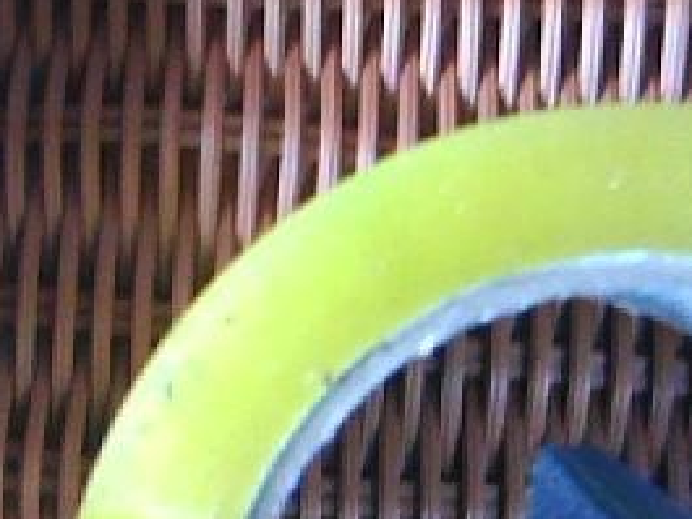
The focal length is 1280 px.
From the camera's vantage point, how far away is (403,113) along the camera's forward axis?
7.22 inches

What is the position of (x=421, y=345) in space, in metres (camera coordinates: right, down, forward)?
(0.008, 0.009, 0.135)

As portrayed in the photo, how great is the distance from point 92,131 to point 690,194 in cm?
8.7

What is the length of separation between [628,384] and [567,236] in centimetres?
5.5

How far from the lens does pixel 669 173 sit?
0.136 m

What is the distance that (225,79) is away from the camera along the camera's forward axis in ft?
0.604

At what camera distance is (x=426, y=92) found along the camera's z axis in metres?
0.185

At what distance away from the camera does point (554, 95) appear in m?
0.185

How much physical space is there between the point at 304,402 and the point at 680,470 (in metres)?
0.073

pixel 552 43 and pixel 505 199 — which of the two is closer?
pixel 505 199

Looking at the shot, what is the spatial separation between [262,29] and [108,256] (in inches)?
1.57

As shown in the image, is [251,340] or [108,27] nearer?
[251,340]

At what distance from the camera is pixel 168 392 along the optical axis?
0.133 meters

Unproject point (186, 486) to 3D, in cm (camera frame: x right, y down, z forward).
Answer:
(-1.6, 2.3, 13.2)

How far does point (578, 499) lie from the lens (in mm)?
100

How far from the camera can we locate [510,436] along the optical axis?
0.603ft

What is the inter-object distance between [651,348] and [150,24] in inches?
3.34

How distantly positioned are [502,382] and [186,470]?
0.064 metres

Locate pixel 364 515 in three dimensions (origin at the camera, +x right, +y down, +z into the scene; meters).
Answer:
(0.002, 0.036, 0.183)

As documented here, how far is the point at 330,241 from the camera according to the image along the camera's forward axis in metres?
0.134
